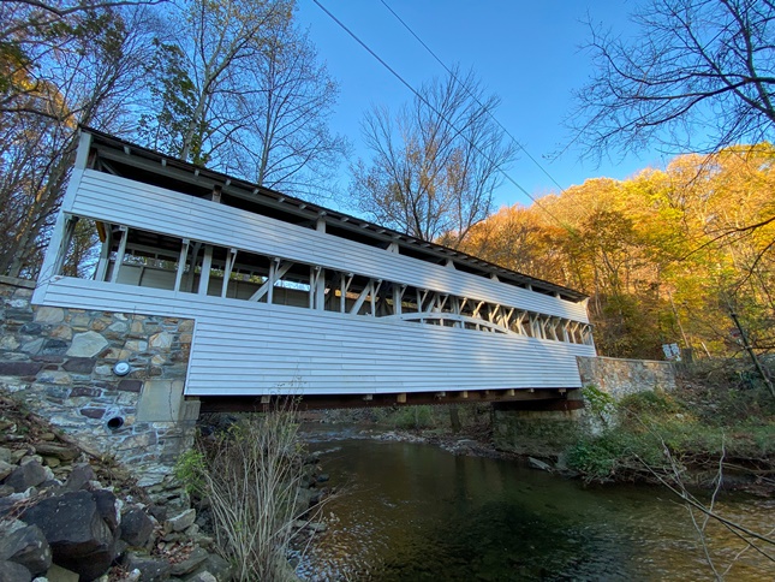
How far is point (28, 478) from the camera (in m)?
2.732
